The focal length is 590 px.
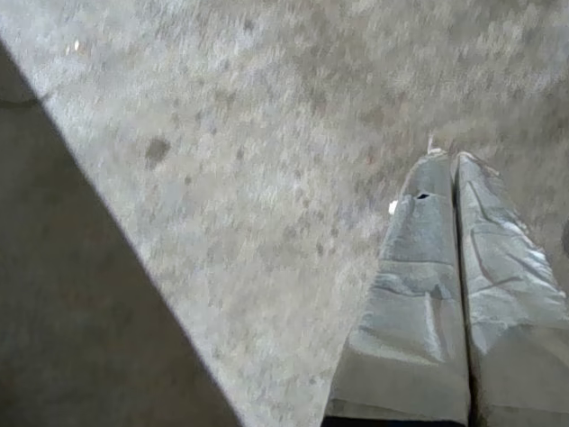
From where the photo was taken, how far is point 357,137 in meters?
0.511

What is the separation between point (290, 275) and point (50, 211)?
23.0cm

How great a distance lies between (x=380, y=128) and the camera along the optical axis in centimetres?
50.5

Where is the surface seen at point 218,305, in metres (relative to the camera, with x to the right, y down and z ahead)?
(-0.059, 0.086, 0.569)

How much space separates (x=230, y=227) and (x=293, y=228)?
0.059 m

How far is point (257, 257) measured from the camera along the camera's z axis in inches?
21.73

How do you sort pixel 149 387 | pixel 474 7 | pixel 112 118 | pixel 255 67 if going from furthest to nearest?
1. pixel 149 387
2. pixel 112 118
3. pixel 255 67
4. pixel 474 7

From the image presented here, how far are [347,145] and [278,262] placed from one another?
126mm

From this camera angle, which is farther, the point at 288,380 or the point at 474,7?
the point at 288,380

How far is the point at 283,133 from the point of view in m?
0.526

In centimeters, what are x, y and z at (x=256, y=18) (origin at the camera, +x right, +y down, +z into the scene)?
(-2.3, -16.8, 51.2)

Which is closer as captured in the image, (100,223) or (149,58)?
(149,58)

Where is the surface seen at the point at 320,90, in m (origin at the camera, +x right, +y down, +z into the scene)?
(0.032, -0.108, 0.511)

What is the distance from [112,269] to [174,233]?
7.0 centimetres

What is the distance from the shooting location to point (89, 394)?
2.017 feet

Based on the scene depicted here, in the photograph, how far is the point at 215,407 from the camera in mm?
589

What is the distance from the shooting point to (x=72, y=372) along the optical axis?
0.615 m

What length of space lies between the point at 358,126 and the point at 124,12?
0.743 ft

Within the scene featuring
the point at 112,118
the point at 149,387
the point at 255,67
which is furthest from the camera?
the point at 149,387

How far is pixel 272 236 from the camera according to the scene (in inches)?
21.46

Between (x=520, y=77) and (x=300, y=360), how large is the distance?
1.076ft

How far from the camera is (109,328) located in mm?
597

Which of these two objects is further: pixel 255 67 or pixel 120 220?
pixel 120 220
